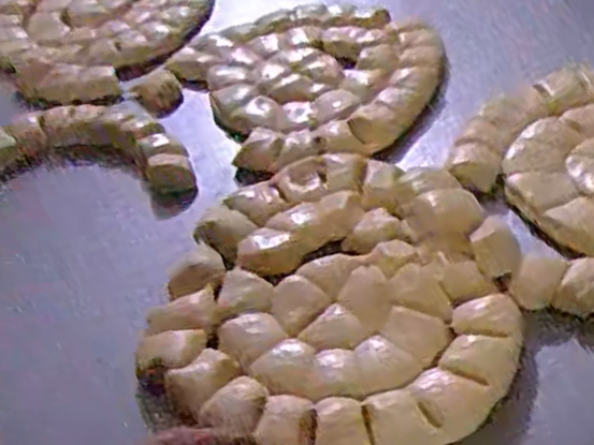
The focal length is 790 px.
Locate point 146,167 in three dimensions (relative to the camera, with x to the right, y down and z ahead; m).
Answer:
(-0.145, -0.053, 0.764)

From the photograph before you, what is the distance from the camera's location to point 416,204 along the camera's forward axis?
0.632m

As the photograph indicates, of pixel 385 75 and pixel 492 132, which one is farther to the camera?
pixel 385 75

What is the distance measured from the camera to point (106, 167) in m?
0.784

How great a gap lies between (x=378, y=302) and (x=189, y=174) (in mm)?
270

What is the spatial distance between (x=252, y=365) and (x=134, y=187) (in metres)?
0.285

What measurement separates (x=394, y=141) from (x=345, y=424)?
0.344 m

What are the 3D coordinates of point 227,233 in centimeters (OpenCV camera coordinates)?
(-5.9, 0.9, 66.9)

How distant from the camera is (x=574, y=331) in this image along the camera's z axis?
0.551m

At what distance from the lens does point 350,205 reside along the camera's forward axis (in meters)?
0.657

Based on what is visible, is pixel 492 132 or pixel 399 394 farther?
pixel 492 132

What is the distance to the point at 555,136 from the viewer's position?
0.681 metres

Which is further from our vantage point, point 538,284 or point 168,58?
point 168,58

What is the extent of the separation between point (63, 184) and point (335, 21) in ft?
1.150

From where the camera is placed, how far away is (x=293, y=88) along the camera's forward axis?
0.829 metres

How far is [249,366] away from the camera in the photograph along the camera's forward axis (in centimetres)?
55.8

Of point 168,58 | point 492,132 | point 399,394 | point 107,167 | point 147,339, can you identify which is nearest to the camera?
point 399,394

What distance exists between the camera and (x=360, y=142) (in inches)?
30.64

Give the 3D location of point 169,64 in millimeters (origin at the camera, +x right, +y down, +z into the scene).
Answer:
(-152, -188, 942)

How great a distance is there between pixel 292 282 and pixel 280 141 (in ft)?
0.614

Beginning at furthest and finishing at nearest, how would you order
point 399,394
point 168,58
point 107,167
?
point 168,58 → point 107,167 → point 399,394

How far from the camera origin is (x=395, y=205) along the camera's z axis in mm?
638

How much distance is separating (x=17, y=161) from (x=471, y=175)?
480mm
